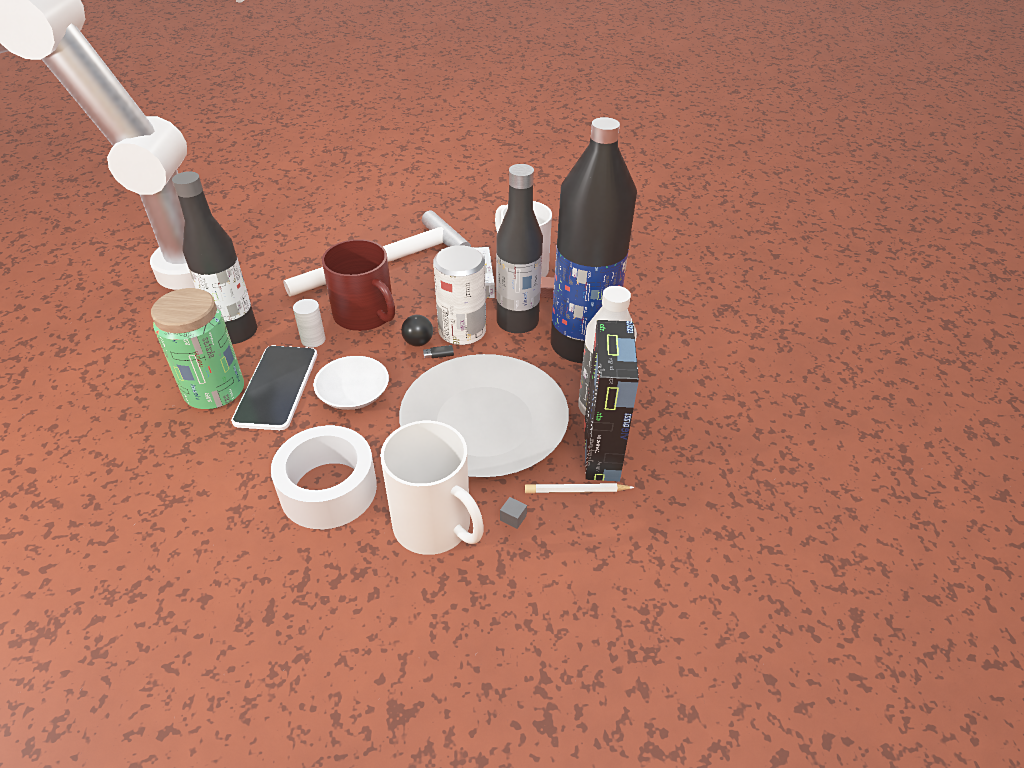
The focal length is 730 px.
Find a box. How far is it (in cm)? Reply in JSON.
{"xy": [610, 399], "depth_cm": 74.2}
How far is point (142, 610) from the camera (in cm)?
71.2
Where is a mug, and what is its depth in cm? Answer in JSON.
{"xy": [358, 291], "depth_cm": 97.1}
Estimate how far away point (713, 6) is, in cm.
203.9
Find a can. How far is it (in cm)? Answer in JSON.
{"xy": [460, 294], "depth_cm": 93.3}
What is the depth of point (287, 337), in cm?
100.5
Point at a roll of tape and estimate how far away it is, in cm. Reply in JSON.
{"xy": [317, 454], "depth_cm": 83.1}
